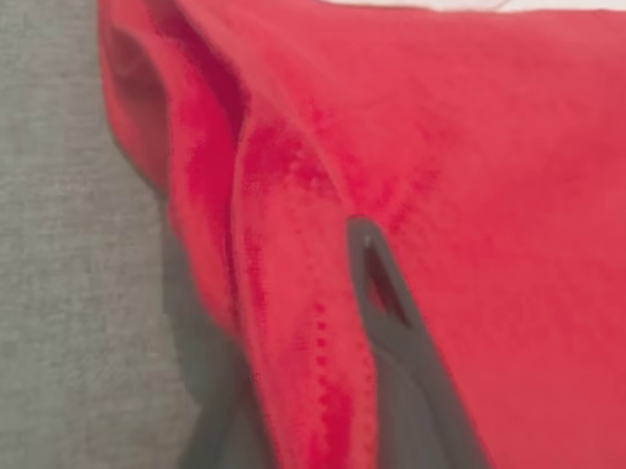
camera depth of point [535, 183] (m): 0.14
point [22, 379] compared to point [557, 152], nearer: point [22, 379]
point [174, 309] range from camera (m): 0.11
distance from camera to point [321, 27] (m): 0.14
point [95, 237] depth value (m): 0.11
